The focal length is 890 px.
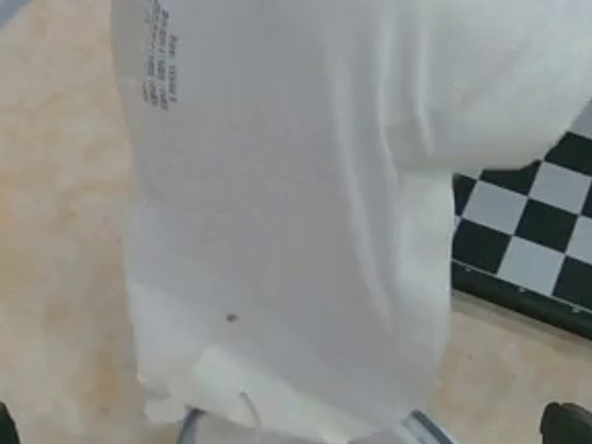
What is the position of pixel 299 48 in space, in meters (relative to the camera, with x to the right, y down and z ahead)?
(0.001, -0.041, 0.218)

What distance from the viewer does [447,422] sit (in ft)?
1.728

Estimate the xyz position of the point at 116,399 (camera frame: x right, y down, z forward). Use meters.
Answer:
(-0.109, 0.108, 0.530)

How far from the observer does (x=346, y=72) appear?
21.6 cm

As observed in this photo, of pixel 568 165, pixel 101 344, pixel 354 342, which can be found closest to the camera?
pixel 354 342

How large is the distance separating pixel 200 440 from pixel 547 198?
0.302m

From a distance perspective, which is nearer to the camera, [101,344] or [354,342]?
[354,342]

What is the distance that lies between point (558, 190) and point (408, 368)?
390 millimetres

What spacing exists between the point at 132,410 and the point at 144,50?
325 millimetres

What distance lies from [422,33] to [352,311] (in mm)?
85

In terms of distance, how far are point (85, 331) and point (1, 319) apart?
56mm

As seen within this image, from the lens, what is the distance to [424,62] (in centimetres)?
21.0

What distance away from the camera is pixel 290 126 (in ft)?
0.761

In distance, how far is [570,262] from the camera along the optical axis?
0.577 metres

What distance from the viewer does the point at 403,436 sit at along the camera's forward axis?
40.7 centimetres

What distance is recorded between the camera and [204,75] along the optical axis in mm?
240

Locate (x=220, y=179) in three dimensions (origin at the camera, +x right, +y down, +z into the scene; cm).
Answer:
(-2.2, -1.2, 25.9)

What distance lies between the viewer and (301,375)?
28.6 centimetres

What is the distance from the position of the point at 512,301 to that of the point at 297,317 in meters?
0.320

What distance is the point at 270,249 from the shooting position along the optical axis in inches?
10.35

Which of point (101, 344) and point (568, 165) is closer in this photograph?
point (101, 344)

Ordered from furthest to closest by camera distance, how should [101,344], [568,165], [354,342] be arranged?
[568,165] → [101,344] → [354,342]
